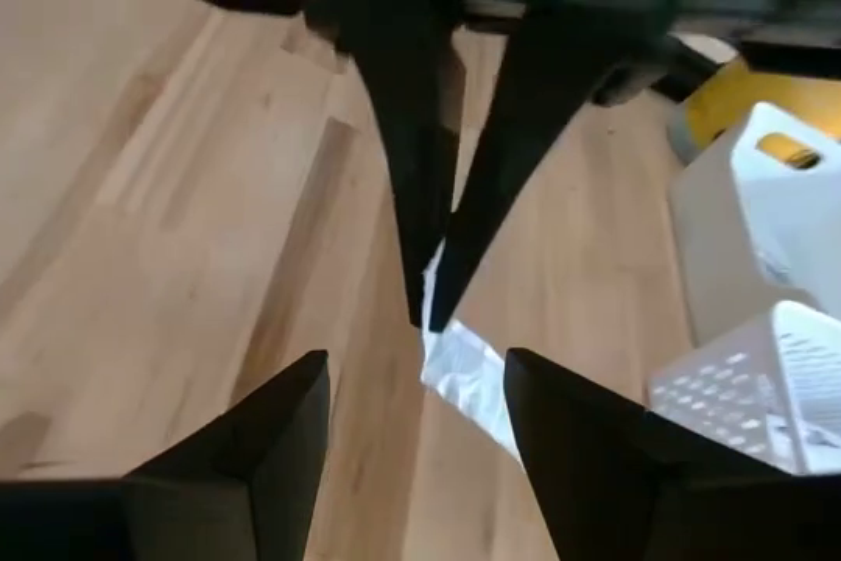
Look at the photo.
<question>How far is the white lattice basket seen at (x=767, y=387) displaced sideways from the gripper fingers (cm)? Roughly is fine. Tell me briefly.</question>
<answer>That's 16 centimeters right.</answer>
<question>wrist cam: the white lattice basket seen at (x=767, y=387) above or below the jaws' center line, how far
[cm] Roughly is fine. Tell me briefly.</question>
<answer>I'd say 7 centimeters down.</answer>
